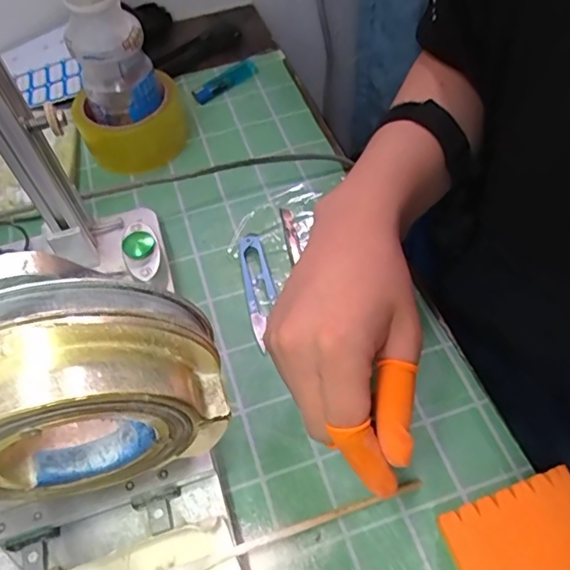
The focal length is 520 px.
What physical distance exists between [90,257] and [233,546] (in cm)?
23.9

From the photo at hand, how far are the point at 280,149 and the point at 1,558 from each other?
1.358 ft

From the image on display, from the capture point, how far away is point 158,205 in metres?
0.47

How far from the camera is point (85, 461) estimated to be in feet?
0.74

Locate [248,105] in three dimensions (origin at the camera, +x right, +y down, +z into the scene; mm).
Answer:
(-39, -189, 550)

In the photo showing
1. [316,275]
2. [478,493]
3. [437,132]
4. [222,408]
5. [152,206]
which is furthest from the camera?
[152,206]

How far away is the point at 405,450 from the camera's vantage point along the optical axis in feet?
0.88

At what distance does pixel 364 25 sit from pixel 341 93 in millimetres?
137

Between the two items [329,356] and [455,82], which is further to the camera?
[455,82]

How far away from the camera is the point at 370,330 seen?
26.1cm

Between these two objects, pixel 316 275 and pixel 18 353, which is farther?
pixel 316 275

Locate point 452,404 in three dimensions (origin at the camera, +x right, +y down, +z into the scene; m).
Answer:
(0.115, 0.082, 0.357)

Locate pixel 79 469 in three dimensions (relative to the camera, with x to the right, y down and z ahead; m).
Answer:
(-0.088, 0.079, 0.222)

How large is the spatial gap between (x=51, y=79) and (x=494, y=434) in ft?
1.83

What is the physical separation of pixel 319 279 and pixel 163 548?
17.6 centimetres

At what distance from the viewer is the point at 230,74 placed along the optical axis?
563 mm

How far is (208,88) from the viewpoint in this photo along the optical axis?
552 mm

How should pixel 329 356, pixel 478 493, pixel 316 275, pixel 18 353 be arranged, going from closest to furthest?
pixel 18 353 → pixel 329 356 → pixel 316 275 → pixel 478 493

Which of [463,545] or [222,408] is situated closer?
[222,408]

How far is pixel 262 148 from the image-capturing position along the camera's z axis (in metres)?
0.51

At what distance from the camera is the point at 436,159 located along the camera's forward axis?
35.5cm

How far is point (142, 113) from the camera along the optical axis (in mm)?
473

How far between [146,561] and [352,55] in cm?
70.9
